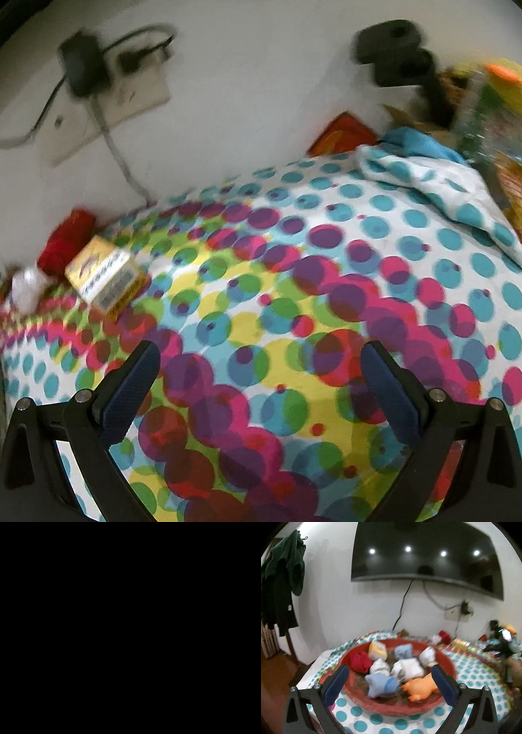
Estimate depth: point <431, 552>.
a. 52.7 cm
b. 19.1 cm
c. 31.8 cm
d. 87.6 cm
c.
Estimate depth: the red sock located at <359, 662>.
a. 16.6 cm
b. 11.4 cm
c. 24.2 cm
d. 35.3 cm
c.
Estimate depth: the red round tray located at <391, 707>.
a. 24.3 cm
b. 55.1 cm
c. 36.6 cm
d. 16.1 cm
d.
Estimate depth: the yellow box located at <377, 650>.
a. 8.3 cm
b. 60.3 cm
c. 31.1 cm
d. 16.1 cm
c.
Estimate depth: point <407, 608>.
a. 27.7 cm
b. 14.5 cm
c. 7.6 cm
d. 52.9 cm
d.
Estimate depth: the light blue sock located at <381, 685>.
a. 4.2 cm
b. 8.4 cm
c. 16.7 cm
c.
